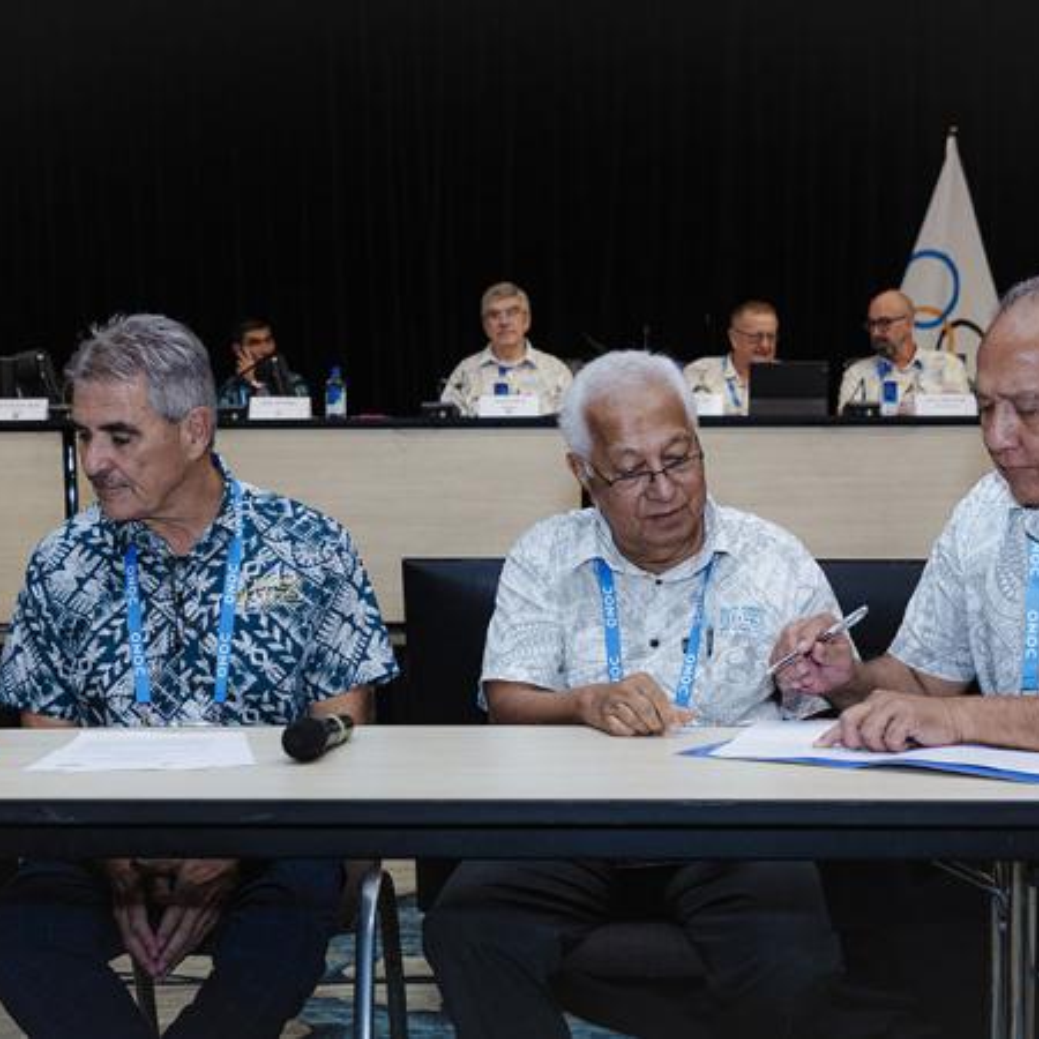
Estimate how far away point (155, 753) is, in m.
1.962
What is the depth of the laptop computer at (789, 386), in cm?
593.8
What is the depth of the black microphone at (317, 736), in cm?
186.4
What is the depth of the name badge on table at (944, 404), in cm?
570.3
